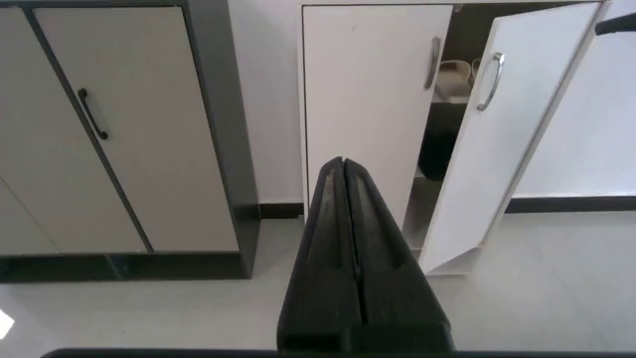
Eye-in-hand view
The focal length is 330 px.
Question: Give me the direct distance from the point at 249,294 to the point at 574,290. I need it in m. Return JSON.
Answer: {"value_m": 0.951}

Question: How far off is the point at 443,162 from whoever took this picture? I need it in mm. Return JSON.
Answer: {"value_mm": 831}

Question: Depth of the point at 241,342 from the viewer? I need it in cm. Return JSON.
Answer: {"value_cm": 85.1}

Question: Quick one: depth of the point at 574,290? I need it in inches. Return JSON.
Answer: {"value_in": 37.7}

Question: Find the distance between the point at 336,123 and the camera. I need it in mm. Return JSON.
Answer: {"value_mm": 636}

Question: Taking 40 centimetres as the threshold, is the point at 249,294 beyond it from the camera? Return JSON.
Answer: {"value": true}

